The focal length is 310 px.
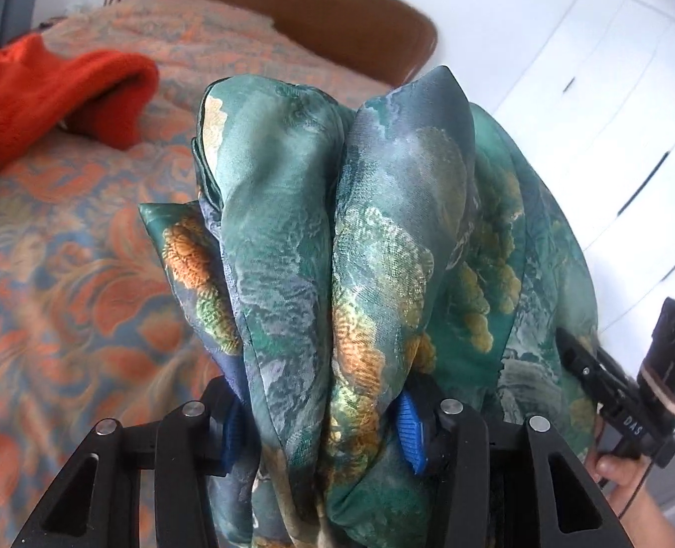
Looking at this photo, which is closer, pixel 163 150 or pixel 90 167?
pixel 90 167

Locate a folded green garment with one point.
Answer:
(348,259)

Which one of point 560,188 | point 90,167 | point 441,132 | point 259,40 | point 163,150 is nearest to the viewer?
point 441,132

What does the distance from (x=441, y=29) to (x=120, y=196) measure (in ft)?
5.578

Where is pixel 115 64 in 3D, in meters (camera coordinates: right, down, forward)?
(-0.254, -0.243, 0.219)

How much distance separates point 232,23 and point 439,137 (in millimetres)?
1054

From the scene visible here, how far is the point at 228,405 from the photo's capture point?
0.261 ft

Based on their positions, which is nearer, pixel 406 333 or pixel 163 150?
pixel 406 333

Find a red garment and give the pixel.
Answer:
(19, 105)

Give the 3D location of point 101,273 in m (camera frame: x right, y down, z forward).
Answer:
(-0.193, 0.001, 0.196)

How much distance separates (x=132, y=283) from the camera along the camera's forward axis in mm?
210

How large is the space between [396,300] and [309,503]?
0.237 feet

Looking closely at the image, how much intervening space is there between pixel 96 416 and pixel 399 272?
0.212m

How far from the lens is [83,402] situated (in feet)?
0.463

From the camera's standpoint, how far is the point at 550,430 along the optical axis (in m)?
0.059

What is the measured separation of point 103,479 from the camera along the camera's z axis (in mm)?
39

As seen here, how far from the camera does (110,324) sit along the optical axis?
0.604 feet

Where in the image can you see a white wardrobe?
(621,105)

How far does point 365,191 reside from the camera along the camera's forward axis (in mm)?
79

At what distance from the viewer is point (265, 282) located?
0.253 feet
